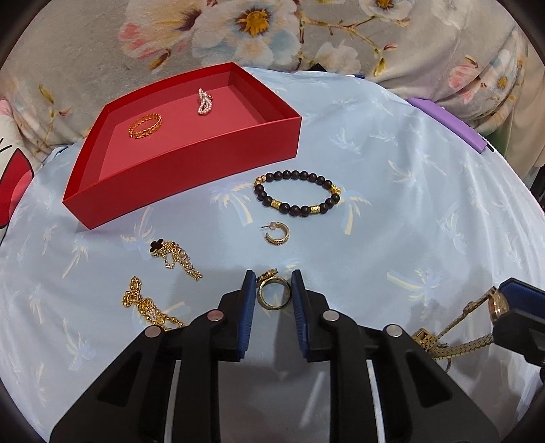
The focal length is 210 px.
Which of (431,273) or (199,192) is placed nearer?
(431,273)

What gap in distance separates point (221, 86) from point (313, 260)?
1.139 ft

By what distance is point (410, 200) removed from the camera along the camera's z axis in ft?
0.571

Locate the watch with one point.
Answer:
(497,303)

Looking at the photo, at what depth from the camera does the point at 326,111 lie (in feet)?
0.905

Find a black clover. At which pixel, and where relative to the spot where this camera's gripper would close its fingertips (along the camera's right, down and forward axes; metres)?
(170, 254), offset (-0.075, -0.010, 0.010)

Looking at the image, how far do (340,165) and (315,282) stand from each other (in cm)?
13.3

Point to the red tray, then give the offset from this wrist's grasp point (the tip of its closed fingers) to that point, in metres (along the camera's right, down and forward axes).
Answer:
(191, 160), offset (-0.068, -0.085, 0.030)

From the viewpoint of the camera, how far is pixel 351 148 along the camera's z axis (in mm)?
230

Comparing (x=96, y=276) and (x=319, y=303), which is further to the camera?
(x=96, y=276)

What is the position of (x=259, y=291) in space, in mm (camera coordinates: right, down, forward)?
(-8, 43, 124)

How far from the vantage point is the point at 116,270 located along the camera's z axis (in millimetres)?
130

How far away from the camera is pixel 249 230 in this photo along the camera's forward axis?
155 mm

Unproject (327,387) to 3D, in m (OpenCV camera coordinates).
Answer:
(0.030, 0.091, 0.085)

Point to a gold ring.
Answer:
[274,294]

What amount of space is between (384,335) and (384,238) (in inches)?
3.96

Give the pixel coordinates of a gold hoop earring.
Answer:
(277, 235)

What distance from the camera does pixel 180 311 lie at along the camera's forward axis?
0.115m

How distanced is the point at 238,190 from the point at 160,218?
7.4 cm

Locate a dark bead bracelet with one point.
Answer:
(296, 194)

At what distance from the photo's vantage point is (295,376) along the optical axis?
9.1 cm

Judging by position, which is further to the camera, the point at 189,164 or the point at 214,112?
the point at 214,112

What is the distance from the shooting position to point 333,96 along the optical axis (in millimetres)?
298
